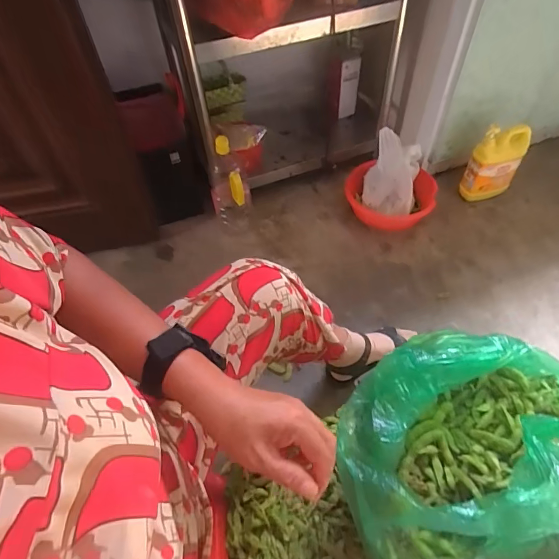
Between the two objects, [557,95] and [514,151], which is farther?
[557,95]

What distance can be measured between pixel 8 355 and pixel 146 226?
103.2 centimetres

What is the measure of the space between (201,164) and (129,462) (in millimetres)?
990

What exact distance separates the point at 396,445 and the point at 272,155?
90.2 centimetres

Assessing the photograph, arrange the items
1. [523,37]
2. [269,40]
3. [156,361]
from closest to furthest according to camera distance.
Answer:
[156,361], [269,40], [523,37]

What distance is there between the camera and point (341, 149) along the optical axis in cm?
123.5

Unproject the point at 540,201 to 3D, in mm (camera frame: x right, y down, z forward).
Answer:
(872, -262, 1326)

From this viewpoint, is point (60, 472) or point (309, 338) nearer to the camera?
point (60, 472)

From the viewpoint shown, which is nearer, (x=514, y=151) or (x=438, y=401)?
(x=438, y=401)

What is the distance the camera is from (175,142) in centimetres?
108.0

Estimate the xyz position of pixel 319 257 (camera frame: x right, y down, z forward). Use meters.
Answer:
(0.108, -0.060, 1.066)

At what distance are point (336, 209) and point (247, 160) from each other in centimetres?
31.7

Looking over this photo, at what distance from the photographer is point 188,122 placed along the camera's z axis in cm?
116.3

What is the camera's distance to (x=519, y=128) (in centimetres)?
110.1

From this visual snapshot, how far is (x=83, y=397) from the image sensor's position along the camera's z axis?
242 millimetres

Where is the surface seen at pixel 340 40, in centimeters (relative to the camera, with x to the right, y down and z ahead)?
(18.7, -73.2, 121.9)

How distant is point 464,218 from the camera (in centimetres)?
122.8

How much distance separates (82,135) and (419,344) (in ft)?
2.639

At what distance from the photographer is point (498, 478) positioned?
46.9 centimetres

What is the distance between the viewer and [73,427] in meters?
0.219

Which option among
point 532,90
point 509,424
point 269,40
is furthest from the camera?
point 532,90

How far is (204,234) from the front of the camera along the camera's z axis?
115.1 cm

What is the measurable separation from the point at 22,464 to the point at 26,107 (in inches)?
32.81
